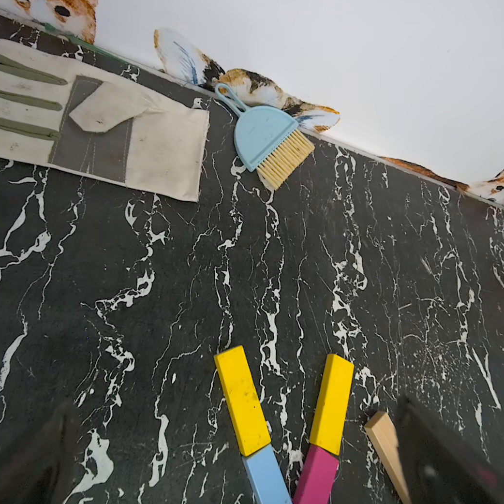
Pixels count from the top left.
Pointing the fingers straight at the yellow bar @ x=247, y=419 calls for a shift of 8 mm to the right and 207 mm down.
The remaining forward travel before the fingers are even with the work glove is 310 mm.
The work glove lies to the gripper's left.
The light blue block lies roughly 271 mm from the fingertips.
